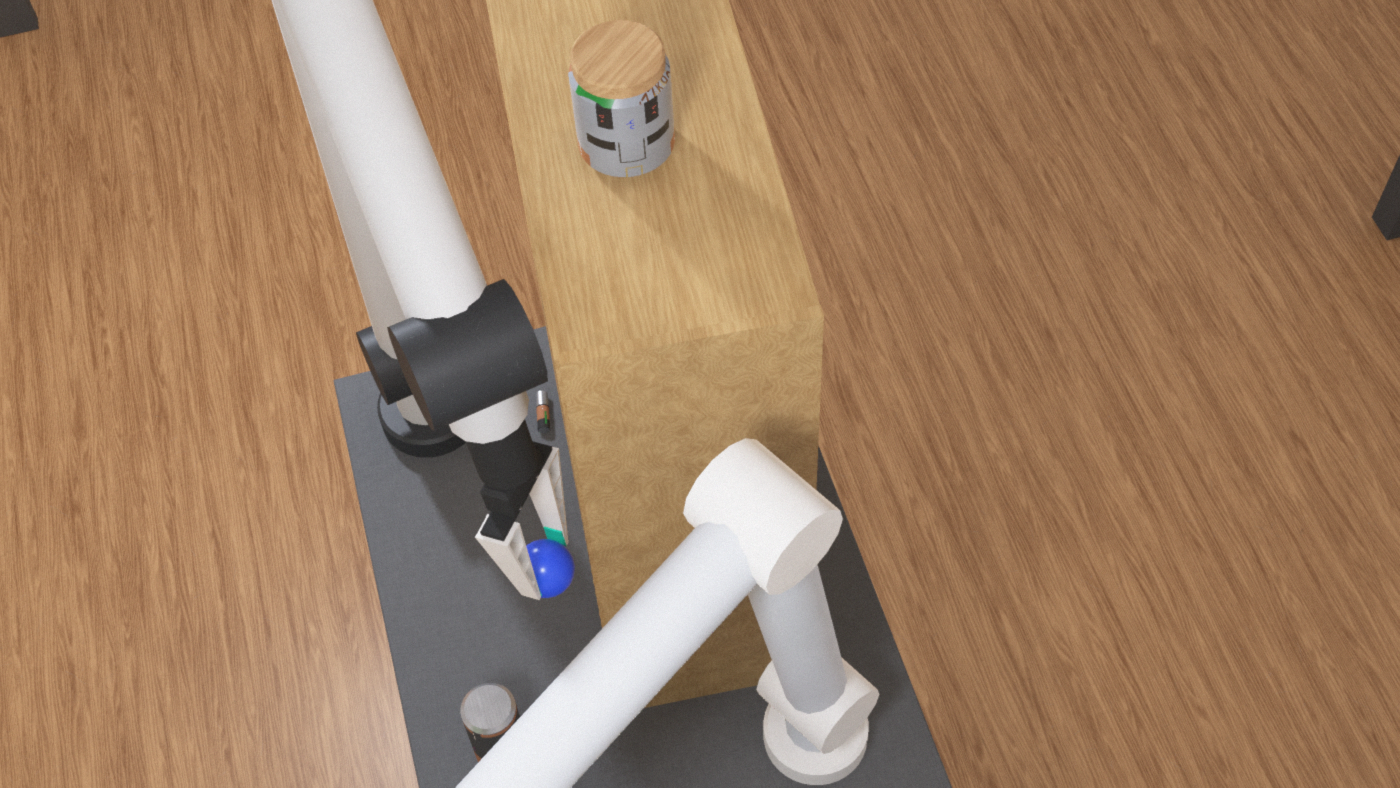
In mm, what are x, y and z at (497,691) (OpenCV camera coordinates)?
(-194, 285, 1669)

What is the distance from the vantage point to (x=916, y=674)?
9.048ft

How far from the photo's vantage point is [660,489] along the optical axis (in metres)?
1.444

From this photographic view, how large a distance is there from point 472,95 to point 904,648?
145.1 centimetres

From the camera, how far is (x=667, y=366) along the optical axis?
130.0 centimetres

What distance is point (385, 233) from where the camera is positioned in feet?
4.301

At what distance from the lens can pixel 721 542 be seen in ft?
4.141

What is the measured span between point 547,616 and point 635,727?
0.160 metres

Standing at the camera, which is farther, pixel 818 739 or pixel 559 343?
pixel 818 739

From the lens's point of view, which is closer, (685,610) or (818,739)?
(685,610)

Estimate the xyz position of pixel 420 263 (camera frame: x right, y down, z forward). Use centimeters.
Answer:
(-20.9, -9.8, 130.3)

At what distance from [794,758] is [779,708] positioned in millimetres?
84

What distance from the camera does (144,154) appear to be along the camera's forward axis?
3.424m

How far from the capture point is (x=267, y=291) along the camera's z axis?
3226 mm

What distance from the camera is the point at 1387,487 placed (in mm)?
2916

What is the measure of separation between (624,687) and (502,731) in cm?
44.2

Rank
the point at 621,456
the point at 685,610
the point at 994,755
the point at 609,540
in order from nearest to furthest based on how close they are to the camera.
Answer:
the point at 685,610 < the point at 621,456 < the point at 609,540 < the point at 994,755

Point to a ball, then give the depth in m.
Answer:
[551,566], 1.554 m
